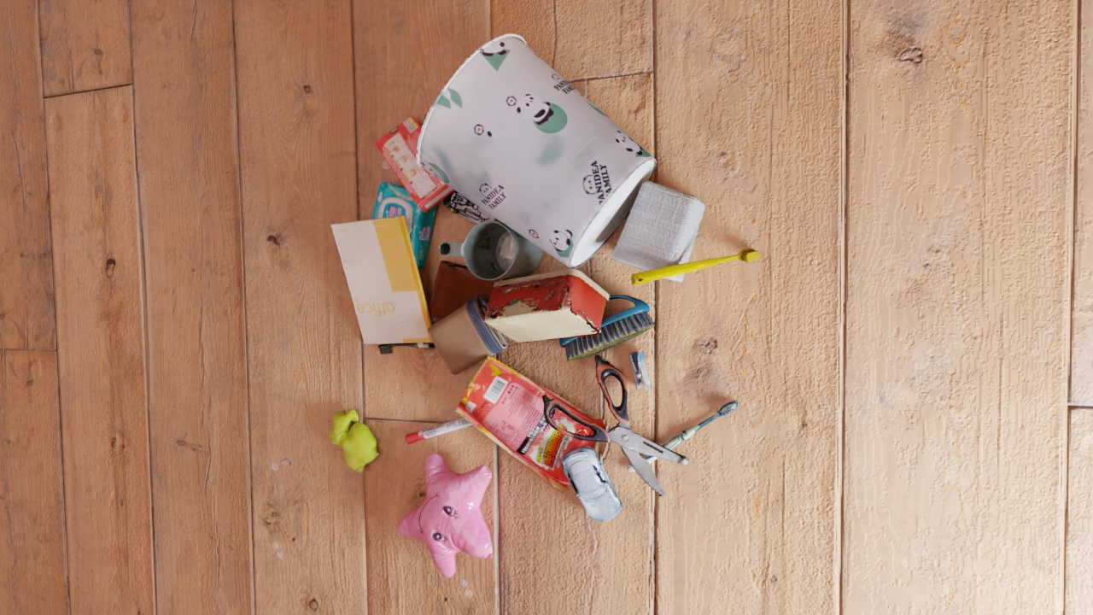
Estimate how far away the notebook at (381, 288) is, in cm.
124.2
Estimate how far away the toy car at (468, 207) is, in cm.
119.9
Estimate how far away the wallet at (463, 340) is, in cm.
119.2
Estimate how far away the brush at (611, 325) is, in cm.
111.8
